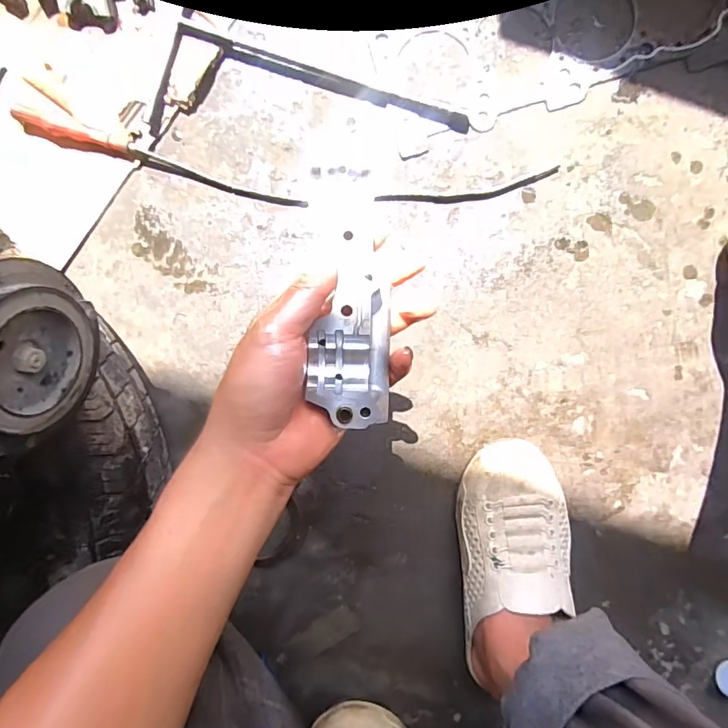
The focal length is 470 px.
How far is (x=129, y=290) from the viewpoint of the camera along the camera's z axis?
48.6 centimetres

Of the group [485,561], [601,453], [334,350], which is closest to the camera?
[334,350]

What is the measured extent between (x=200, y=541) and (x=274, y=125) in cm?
40.2

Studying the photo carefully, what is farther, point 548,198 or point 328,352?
point 548,198

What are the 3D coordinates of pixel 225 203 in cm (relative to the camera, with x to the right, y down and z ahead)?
(-14.0, -16.3, 47.6)

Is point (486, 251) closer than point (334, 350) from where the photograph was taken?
No

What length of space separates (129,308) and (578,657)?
0.48 meters

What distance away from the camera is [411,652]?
0.51 meters

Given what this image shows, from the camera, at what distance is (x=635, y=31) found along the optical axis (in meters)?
0.45

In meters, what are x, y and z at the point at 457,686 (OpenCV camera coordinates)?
(0.100, 0.345, 0.503)

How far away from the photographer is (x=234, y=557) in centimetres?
24.2

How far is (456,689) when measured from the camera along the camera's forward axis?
0.50m

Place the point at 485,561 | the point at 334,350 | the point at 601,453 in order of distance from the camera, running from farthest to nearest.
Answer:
the point at 601,453
the point at 485,561
the point at 334,350

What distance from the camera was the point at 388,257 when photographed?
469 millimetres

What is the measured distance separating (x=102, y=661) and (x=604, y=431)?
1.495 feet

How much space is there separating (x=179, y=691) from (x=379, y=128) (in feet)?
1.53

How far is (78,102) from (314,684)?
64.3 centimetres

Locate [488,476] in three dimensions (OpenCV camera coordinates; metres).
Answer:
(0.116, 0.105, 0.438)

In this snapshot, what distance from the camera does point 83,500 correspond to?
1.206 feet

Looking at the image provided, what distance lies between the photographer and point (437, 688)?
0.51m

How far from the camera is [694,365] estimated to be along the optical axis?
473 millimetres

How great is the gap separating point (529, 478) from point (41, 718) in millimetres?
384
